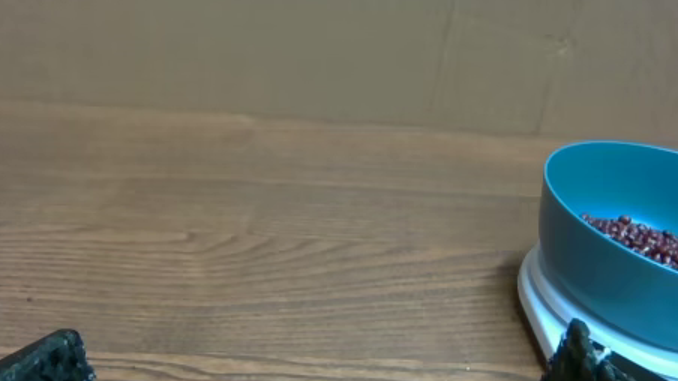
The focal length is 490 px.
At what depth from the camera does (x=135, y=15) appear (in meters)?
0.554

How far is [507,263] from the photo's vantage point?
15.90 inches

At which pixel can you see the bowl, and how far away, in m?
[665,288], 0.248 m

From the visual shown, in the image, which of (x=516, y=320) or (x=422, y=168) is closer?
(x=516, y=320)

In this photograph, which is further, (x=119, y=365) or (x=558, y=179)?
(x=558, y=179)

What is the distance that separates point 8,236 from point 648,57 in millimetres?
711

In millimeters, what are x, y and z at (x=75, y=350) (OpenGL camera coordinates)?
(-50, -31, -92)

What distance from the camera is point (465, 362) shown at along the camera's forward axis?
0.312m

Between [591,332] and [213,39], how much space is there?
486mm

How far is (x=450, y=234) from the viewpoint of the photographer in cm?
43.0

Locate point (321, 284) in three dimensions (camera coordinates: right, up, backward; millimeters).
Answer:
(-13, -69, -360)

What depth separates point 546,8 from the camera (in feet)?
1.872

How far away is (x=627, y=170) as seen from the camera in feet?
1.235

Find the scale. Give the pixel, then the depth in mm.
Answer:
(540, 308), 326 mm

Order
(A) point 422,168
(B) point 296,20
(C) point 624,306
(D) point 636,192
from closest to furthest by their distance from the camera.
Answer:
1. (C) point 624,306
2. (D) point 636,192
3. (A) point 422,168
4. (B) point 296,20

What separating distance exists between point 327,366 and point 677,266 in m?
0.238

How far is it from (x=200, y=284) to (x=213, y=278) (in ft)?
0.035

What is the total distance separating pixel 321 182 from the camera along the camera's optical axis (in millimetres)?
488

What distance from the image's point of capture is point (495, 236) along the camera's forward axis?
437mm
